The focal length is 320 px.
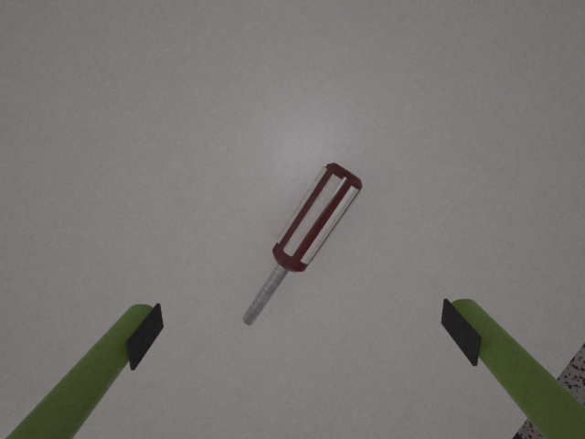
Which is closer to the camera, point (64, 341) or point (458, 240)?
point (458, 240)

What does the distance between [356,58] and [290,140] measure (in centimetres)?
5.8

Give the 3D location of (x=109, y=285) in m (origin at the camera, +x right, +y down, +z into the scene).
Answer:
(-0.130, 0.047, 0.225)

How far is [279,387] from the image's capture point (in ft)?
0.787

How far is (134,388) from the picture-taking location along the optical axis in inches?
9.75

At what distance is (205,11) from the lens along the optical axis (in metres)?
0.175

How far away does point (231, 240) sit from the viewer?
0.211m

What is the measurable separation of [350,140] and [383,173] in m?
0.029

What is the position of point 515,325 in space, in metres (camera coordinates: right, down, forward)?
(0.152, 0.072, 0.215)

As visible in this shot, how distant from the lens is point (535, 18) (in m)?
0.168

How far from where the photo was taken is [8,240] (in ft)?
0.720

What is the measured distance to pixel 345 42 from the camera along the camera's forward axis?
176 millimetres

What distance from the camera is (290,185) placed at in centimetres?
19.8

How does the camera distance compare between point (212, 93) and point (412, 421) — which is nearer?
point (212, 93)

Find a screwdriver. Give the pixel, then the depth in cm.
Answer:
(308, 229), 17.9 cm

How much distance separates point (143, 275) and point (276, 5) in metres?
0.189

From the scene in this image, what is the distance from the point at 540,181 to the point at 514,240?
0.127 feet

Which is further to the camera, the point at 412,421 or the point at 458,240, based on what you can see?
the point at 412,421
